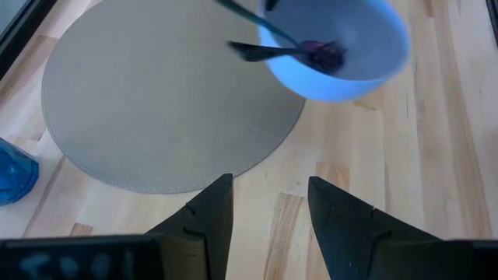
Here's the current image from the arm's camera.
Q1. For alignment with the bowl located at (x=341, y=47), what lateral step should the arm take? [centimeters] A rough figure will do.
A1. 10 cm to the right.

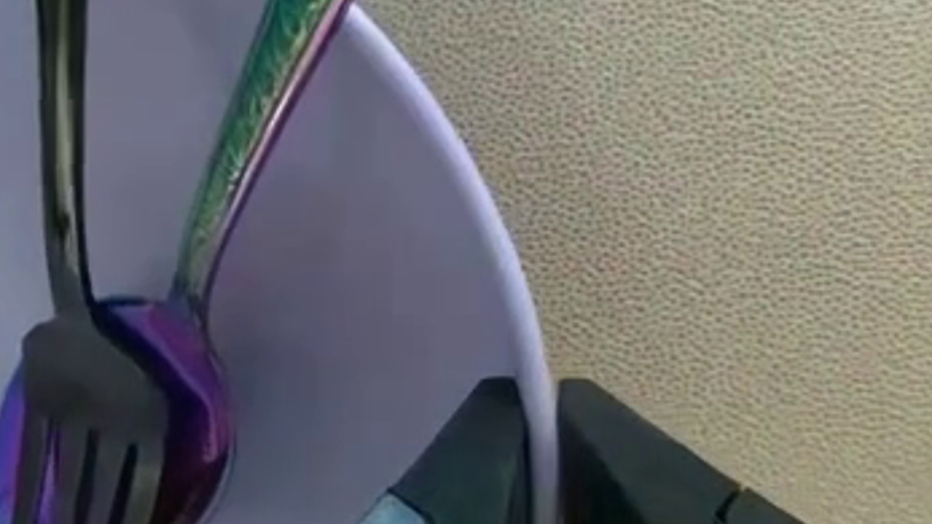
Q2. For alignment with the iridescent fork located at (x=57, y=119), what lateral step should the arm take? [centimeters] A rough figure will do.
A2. 7 cm to the left.

